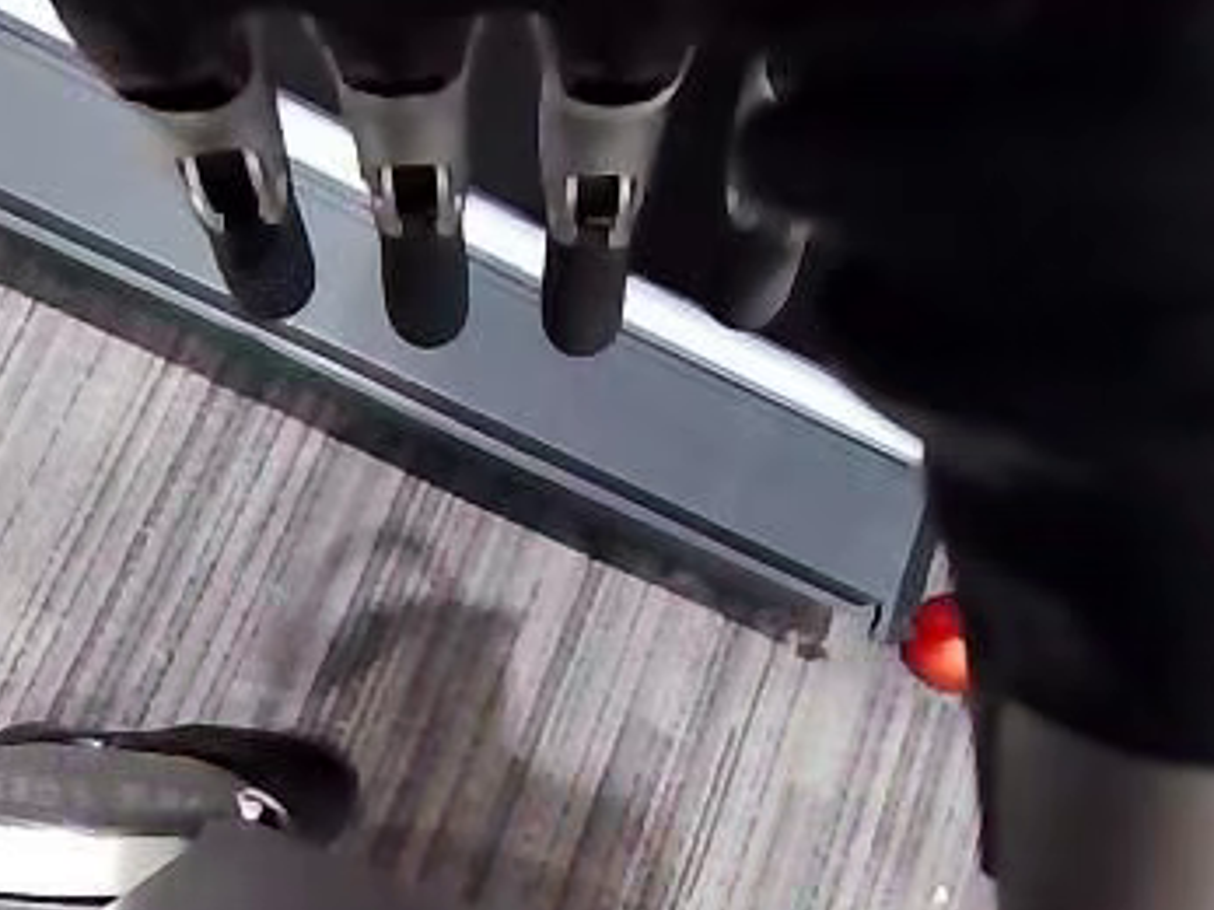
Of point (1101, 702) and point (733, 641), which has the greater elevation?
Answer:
point (1101, 702)
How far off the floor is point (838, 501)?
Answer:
around 5.2 inches
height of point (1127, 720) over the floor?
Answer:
around 20.3 inches
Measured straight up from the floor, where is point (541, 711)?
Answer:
around 0.0 inches
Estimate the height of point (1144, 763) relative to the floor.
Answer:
around 20.2 inches
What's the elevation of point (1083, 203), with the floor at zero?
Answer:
around 21.1 inches
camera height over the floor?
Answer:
around 22.9 inches
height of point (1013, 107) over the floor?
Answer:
around 21.1 inches
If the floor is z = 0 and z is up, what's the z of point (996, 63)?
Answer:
around 21.1 inches
